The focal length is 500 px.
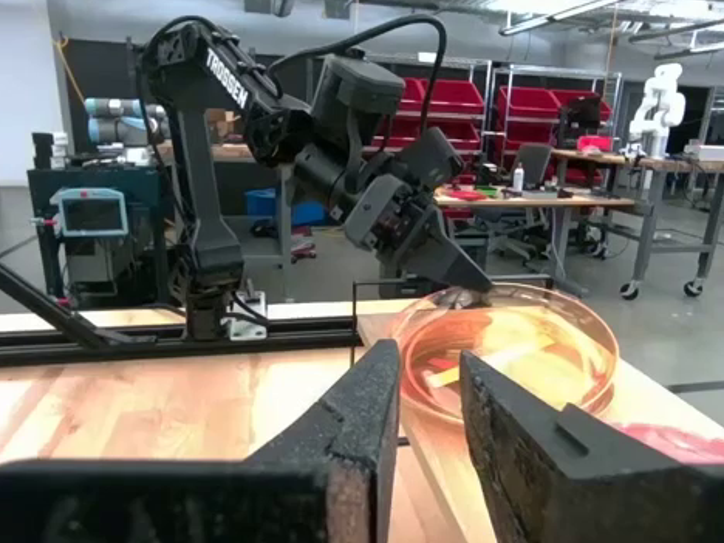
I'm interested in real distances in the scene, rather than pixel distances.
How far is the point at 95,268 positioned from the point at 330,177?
8.284 feet

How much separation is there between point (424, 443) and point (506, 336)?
157 mm

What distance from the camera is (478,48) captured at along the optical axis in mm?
5084

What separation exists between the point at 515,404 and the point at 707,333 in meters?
3.45

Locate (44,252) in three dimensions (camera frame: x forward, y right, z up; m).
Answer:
(2.510, -1.582, 0.093)

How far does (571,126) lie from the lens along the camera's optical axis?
4.14 m

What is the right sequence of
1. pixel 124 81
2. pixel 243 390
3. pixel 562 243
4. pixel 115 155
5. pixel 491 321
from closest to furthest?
pixel 491 321 → pixel 243 390 → pixel 115 155 → pixel 562 243 → pixel 124 81

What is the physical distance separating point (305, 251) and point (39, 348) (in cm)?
320.5

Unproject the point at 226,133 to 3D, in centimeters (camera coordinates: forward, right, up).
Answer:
(309.8, -83.3, 84.8)

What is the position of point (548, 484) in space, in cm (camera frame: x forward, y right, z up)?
(6.0, 2.3, -2.6)

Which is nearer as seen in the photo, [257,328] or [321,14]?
[257,328]

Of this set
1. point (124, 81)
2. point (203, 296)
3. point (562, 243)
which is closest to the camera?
point (203, 296)

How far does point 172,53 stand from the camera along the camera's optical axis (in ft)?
1.90

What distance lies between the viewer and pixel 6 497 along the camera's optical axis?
37 mm

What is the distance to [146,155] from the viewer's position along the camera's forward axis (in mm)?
2522

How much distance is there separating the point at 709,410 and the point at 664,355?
0.51 metres

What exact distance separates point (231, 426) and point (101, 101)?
7.873ft

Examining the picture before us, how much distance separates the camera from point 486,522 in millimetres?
228

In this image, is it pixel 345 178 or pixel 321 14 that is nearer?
pixel 345 178

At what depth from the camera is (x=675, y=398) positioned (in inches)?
13.15

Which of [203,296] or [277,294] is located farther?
[277,294]

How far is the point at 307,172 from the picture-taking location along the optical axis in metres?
0.46

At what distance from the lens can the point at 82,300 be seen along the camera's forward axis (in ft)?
8.61
